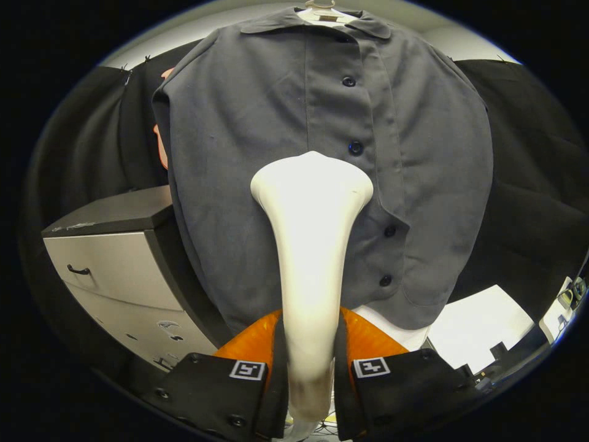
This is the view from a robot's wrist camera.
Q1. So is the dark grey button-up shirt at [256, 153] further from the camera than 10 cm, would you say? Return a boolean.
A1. true

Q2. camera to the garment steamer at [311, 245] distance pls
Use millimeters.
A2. The depth is 121 mm.

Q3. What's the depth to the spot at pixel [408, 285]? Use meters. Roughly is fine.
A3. I'd say 0.22 m.

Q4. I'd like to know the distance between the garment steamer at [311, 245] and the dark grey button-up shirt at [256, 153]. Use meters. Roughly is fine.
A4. 0.13 m

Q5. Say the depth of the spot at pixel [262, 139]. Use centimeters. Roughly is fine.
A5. Roughly 19 cm from the viewpoint.

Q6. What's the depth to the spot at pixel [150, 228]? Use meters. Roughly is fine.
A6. Estimated at 0.19 m.

